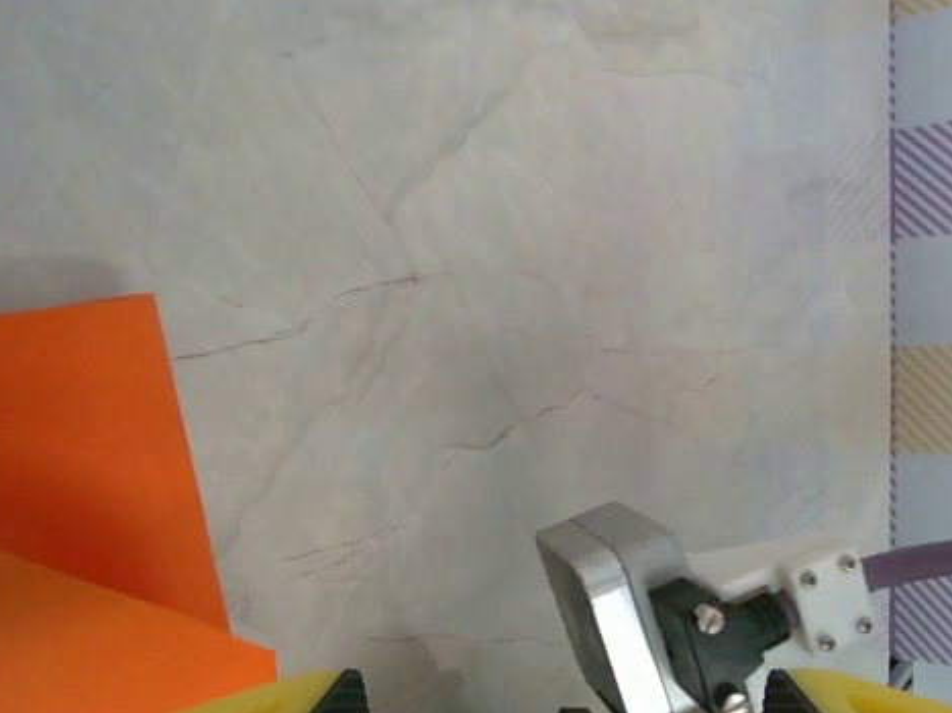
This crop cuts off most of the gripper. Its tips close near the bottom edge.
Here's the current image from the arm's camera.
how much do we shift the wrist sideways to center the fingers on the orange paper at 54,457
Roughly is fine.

3 inches left.

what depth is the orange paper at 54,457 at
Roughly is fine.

Roughly 5 inches.

